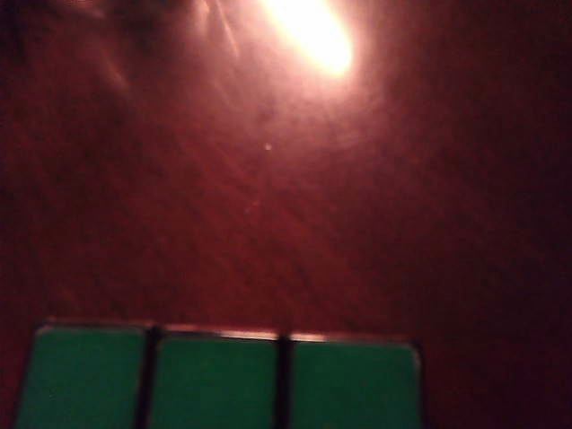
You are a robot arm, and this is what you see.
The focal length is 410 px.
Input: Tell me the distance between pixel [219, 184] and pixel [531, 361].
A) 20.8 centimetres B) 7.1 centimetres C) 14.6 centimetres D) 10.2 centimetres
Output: D) 10.2 centimetres
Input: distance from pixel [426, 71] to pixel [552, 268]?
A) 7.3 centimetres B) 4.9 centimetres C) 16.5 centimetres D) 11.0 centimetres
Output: A) 7.3 centimetres
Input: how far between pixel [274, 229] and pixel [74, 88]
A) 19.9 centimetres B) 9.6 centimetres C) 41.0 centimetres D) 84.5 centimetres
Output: B) 9.6 centimetres
